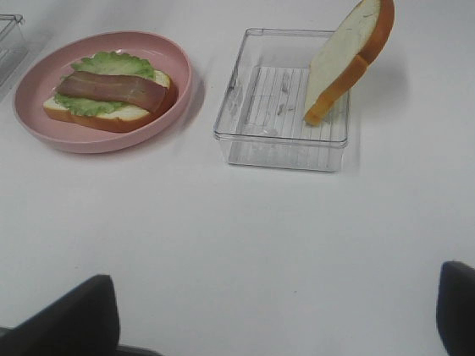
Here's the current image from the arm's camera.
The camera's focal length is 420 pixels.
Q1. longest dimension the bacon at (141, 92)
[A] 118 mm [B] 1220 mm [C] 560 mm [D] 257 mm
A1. A

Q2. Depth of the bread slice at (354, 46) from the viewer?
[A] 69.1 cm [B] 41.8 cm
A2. B

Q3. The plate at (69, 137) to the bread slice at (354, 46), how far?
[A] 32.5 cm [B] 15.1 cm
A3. A

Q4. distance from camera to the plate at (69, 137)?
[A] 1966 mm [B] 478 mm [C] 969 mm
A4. B

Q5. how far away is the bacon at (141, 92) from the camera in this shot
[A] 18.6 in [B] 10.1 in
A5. A

